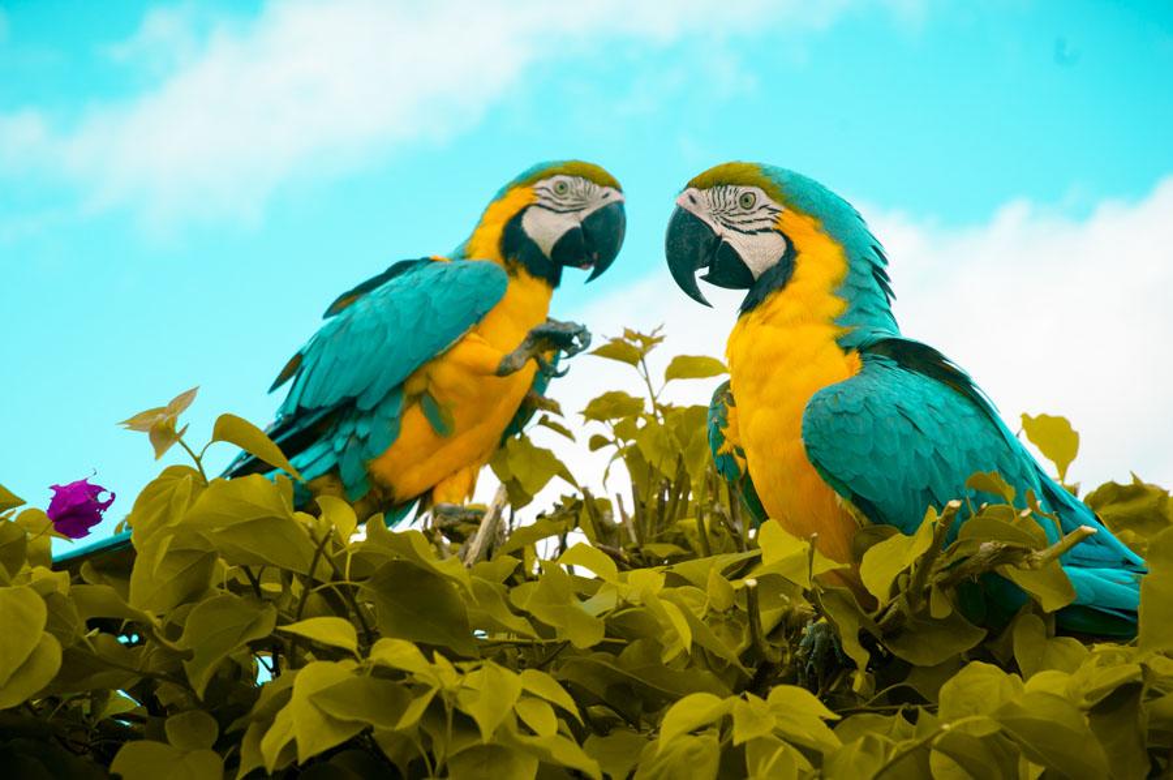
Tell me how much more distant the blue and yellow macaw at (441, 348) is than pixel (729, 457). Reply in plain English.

31.9 centimeters, approximately.

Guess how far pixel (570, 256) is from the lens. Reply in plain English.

About 148.5 centimeters from the camera.

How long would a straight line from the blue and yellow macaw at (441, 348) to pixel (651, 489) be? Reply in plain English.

I get 34.0 centimeters.

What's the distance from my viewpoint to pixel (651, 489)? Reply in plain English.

Depth: 109.1 centimeters.

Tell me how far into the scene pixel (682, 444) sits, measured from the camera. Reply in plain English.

I'd estimate 108.4 centimeters.

